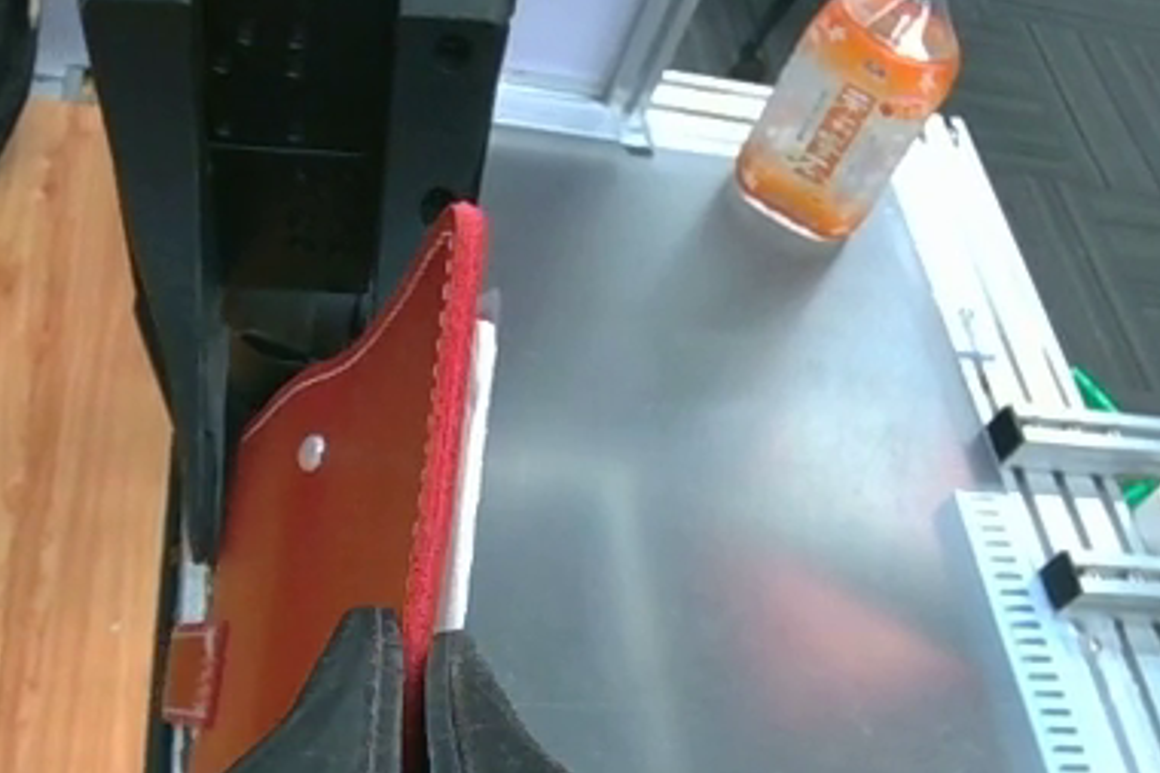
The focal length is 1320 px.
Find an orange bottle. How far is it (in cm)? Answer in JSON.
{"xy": [874, 65], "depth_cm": 80.5}
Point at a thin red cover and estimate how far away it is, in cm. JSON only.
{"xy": [352, 447], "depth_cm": 15.9}
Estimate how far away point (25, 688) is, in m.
0.603
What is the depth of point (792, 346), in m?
0.852
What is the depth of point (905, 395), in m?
0.852
